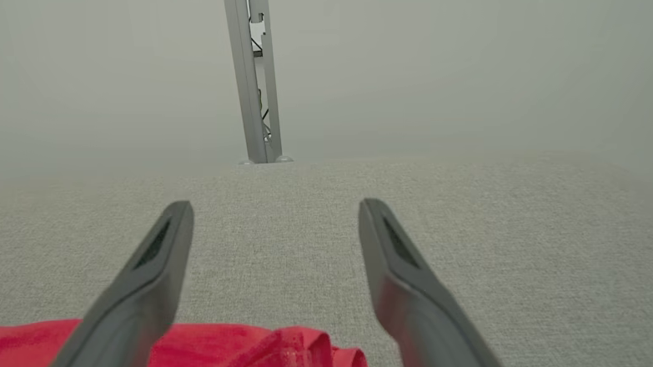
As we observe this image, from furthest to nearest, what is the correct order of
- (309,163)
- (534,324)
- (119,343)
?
(309,163), (534,324), (119,343)

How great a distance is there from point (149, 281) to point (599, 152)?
36.14 inches

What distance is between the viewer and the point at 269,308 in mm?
261

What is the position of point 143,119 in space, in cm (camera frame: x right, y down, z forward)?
(-34.5, -12.0, 73.4)

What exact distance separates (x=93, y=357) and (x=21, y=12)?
0.814m

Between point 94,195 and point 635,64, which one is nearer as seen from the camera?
point 94,195

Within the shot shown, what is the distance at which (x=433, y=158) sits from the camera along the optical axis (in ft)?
1.573

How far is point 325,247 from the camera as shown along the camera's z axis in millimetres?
317

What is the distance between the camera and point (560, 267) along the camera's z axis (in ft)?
0.995

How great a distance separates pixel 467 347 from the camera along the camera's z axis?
7.1cm

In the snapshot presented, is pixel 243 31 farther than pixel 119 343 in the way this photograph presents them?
Yes

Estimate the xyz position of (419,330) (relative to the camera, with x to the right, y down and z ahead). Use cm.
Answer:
(1.6, 2.6, 7.6)

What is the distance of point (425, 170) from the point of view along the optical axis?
447mm

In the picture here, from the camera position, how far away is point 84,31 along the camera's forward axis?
0.652 m

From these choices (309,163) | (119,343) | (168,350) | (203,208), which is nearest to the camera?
(119,343)

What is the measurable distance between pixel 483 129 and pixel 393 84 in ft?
0.624

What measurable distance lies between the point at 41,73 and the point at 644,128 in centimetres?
109.6

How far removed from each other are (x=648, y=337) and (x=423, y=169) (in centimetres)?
23.8

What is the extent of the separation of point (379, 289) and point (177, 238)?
0.148 feet

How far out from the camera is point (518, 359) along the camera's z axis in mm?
236

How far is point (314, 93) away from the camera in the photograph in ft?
2.445

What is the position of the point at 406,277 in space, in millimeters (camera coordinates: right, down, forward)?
(15, 19, 84)

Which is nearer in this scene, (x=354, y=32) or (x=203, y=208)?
(x=203, y=208)
